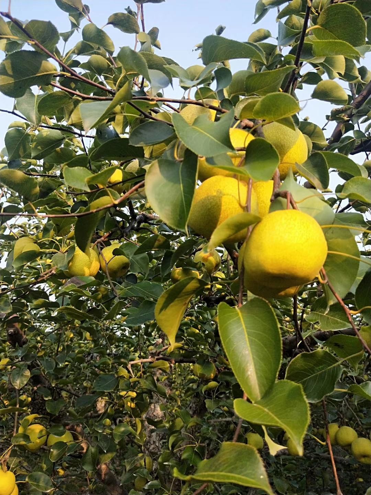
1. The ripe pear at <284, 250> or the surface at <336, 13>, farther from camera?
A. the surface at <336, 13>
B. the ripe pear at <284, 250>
A.
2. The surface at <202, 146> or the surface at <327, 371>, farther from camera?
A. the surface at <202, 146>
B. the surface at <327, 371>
B.
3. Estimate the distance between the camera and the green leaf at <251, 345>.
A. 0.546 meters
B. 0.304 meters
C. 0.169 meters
A.
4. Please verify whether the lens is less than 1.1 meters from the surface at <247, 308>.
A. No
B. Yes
B.
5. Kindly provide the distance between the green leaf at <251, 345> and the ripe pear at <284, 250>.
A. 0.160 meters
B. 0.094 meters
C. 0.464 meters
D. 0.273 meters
B.
